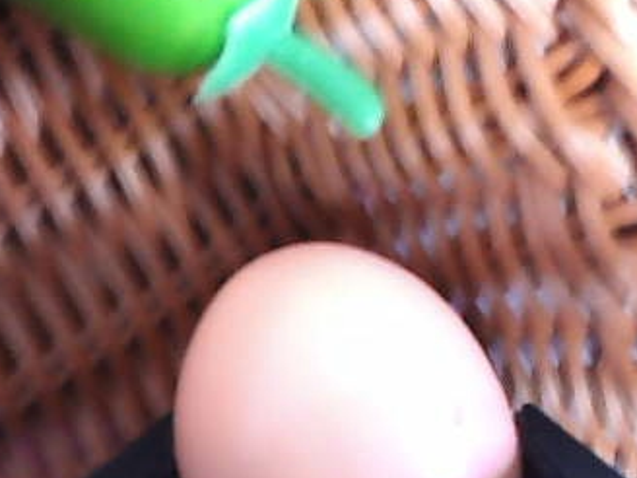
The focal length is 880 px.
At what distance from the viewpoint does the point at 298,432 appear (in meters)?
0.10

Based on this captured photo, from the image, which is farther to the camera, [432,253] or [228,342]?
[432,253]

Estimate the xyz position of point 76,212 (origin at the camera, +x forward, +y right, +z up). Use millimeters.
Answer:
(132, -35, 4)

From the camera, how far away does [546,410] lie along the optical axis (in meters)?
0.13

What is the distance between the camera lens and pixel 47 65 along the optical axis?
0.426 ft

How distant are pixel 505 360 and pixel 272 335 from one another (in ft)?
0.14

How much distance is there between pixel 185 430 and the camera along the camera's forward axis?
106 millimetres

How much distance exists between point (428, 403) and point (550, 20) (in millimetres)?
48

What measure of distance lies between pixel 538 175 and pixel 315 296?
0.03 meters

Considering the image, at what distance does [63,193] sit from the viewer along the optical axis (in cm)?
13.1

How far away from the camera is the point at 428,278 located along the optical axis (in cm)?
13.4

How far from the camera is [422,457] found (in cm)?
9.6

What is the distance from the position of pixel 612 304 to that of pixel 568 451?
0.02 m

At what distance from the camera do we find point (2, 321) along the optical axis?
129mm

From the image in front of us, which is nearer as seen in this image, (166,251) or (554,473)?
(554,473)

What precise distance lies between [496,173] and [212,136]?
0.05 m

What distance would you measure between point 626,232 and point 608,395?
0.03m

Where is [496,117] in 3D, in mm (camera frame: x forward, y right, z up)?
(114, 23, 16)

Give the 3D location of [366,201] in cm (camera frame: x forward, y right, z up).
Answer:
(13.4, 0.7, 0.6)

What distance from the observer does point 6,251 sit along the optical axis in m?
0.13
